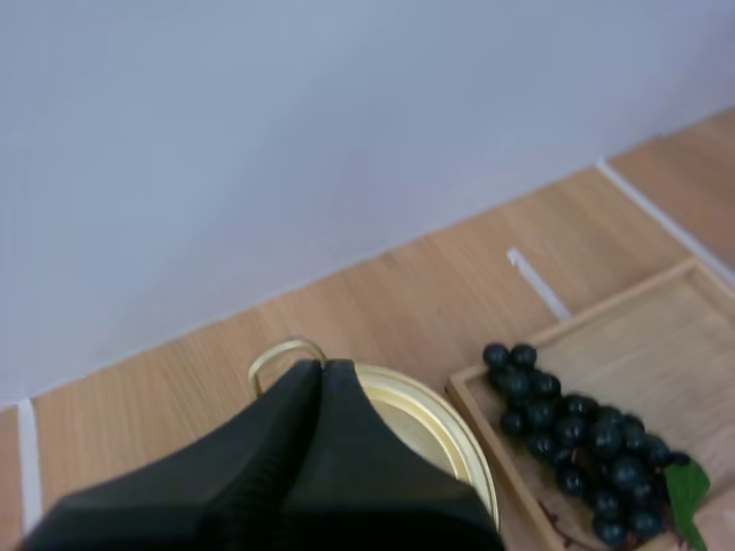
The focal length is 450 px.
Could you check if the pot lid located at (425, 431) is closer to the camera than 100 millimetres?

no

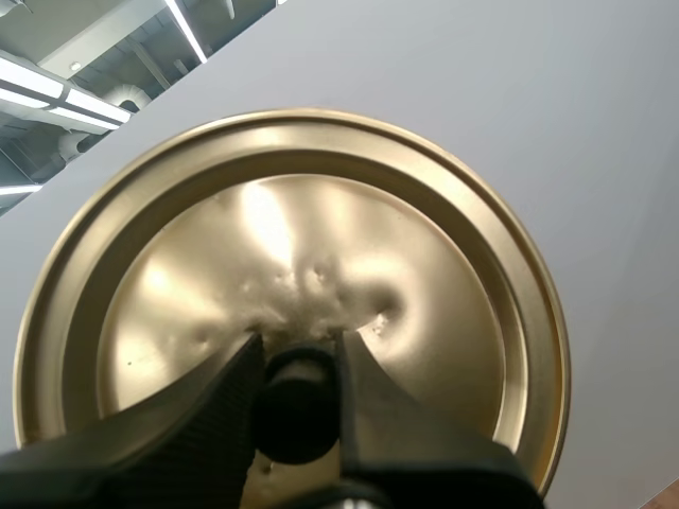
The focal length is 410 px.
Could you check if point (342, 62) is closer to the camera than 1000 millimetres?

yes

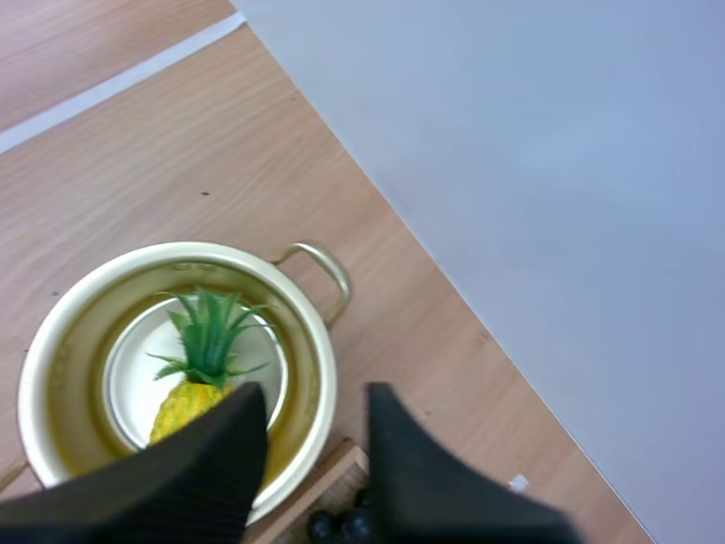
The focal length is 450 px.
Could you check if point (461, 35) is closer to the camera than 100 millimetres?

no

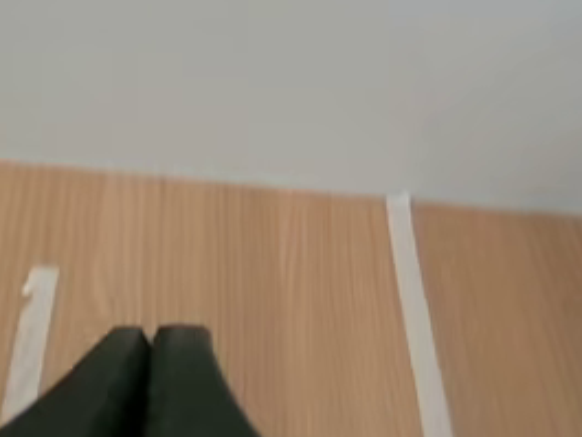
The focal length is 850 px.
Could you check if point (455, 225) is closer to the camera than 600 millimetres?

yes

